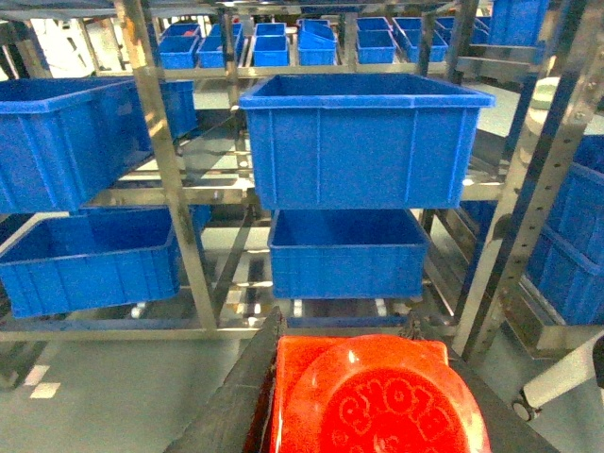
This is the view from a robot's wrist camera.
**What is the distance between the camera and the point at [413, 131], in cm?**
~53.5 cm

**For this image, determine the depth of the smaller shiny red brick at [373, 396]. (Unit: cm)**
~6.1 cm

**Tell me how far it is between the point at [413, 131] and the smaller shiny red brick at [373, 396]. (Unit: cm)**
~52.3 cm

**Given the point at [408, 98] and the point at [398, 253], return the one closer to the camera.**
the point at [408, 98]

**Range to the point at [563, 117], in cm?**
~69.0 cm

